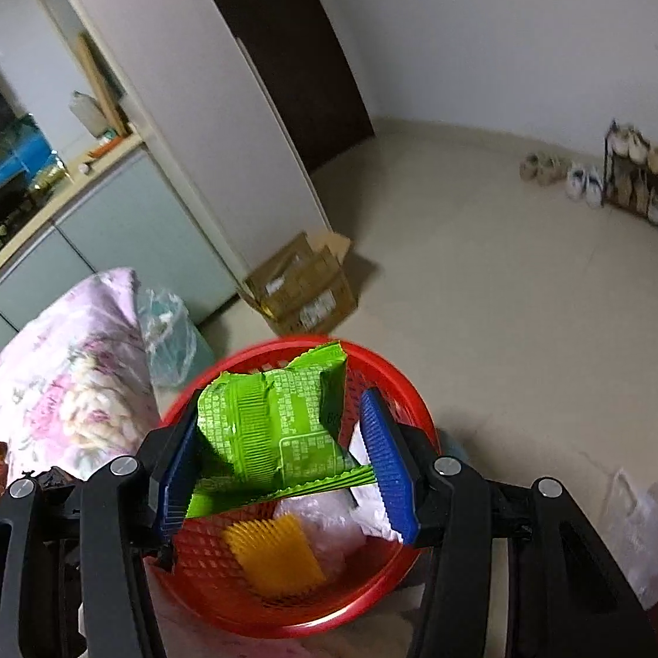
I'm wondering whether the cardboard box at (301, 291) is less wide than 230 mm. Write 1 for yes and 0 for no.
0
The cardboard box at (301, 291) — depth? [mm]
Approximately 1030 mm.
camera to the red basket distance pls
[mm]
Approximately 191 mm.
